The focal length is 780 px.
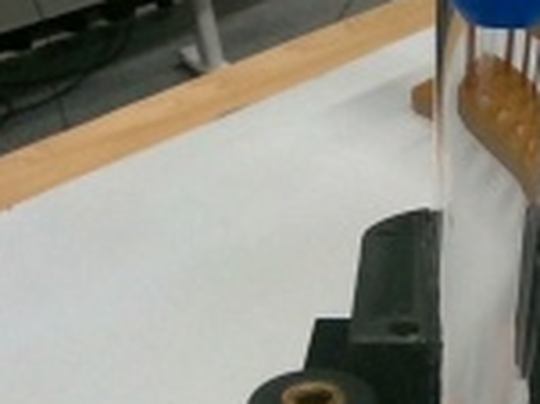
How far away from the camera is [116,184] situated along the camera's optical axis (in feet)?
1.439

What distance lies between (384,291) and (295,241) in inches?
11.18

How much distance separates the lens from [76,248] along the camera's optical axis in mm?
395

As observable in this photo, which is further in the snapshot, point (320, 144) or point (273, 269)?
point (320, 144)

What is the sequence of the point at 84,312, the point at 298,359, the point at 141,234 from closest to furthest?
1. the point at 298,359
2. the point at 84,312
3. the point at 141,234

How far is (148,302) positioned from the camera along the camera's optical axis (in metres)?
0.352

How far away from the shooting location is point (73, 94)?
201.8 centimetres

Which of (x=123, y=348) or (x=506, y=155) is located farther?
(x=123, y=348)

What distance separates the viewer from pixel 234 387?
30.1 cm

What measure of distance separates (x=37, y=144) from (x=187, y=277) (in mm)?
214

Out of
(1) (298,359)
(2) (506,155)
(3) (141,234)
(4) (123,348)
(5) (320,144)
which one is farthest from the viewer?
(5) (320,144)

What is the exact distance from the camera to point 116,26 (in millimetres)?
2329

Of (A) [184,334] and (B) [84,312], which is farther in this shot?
(B) [84,312]

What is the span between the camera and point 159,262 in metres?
0.375

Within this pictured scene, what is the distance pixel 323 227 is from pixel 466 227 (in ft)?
0.983

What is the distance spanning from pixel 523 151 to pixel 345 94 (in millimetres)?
414

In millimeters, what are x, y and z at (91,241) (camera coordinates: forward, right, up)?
(397, -84, -20)

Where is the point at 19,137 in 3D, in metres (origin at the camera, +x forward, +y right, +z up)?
(1.874, -0.546, 0.139)

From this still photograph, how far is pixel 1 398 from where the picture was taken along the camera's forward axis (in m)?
0.319

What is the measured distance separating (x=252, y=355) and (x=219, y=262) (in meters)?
0.065

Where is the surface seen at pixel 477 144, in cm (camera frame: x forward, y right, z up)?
(7.2, 2.0, 0.5)

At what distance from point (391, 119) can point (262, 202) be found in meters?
0.099

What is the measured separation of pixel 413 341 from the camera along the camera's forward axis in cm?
7.5
